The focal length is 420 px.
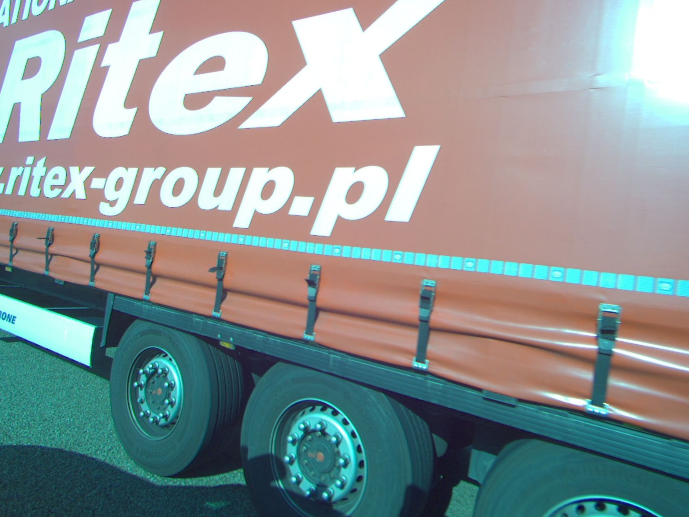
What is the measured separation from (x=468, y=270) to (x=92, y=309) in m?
3.50

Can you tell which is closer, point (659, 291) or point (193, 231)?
point (659, 291)

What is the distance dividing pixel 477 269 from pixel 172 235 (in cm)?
188

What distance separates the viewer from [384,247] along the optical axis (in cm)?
244

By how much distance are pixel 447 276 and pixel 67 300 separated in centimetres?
399

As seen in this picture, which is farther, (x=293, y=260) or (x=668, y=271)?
(x=293, y=260)

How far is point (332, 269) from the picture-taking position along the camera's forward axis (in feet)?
8.37

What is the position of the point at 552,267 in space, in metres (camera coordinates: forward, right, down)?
(1.97, 0.96, 0.04)

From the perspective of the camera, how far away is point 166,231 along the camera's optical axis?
2.74 meters

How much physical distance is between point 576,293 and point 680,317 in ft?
1.35

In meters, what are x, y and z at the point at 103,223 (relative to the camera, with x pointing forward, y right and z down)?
(3.43, -1.96, -0.27)

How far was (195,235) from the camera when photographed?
2.56 m

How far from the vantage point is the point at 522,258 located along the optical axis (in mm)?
2066

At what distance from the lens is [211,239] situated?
2452 mm

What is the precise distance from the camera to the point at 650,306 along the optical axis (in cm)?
168

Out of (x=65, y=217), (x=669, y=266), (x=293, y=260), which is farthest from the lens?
(x=65, y=217)

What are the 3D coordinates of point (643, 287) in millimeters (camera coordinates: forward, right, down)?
(1750, 1225, 116)

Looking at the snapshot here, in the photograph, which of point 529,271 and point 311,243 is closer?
point 529,271

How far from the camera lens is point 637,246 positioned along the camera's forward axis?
1821mm

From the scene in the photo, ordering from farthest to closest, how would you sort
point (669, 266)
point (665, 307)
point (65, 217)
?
point (65, 217) > point (669, 266) > point (665, 307)

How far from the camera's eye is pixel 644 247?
183 centimetres

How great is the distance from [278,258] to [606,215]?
5.81ft

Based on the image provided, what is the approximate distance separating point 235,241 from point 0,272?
15.1 ft
